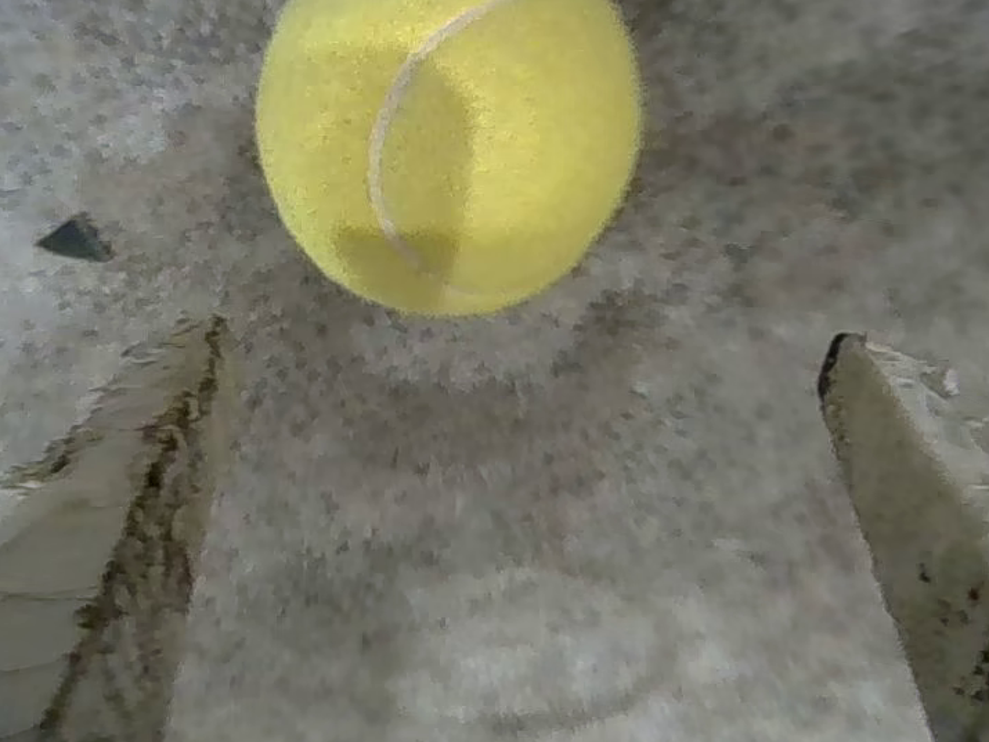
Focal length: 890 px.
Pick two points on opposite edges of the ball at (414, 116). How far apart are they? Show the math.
Actual span ≈ 6.4 cm
Endpoints: (254, 127), (641, 101)
Apparent span = √((641 - 254)² + (127 - 101)²) = 388 px
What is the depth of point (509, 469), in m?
0.23
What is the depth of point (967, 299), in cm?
19.9
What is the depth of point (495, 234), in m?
0.15
